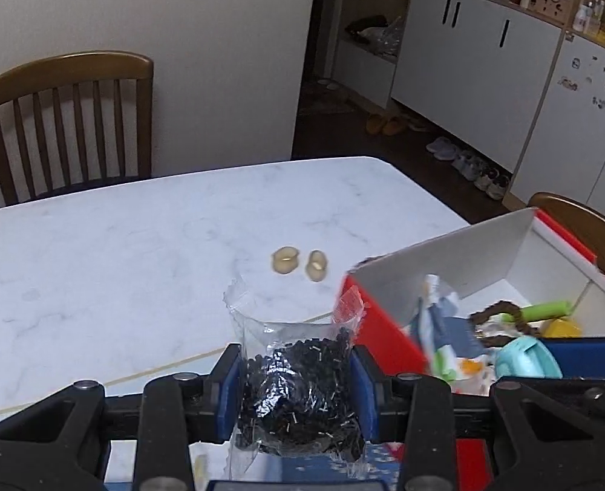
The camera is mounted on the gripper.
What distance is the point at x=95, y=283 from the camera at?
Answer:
17.1 inches
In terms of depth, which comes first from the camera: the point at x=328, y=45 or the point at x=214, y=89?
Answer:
the point at x=214, y=89
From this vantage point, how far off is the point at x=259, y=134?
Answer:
57.4 inches
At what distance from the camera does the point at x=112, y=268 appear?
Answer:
17.9 inches
